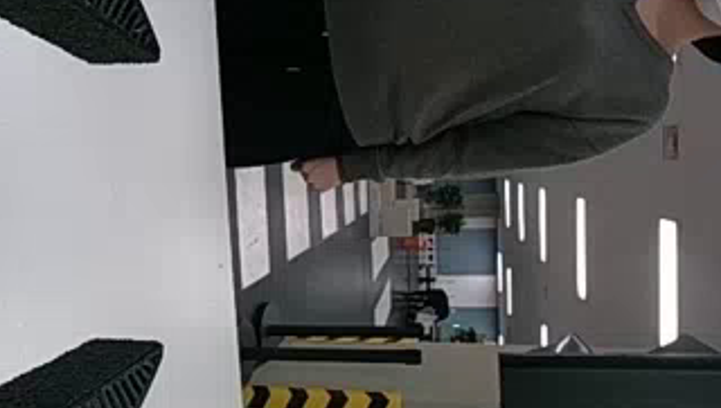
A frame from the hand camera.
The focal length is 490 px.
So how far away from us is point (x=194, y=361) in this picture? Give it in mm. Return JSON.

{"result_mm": 519}

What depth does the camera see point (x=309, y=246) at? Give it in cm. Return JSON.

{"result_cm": 374.2}

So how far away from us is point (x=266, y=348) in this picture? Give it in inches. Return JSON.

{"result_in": 91.4}

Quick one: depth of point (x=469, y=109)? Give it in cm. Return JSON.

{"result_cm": 81.6}

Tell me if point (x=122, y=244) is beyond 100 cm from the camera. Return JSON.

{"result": false}

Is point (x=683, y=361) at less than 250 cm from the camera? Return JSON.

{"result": true}

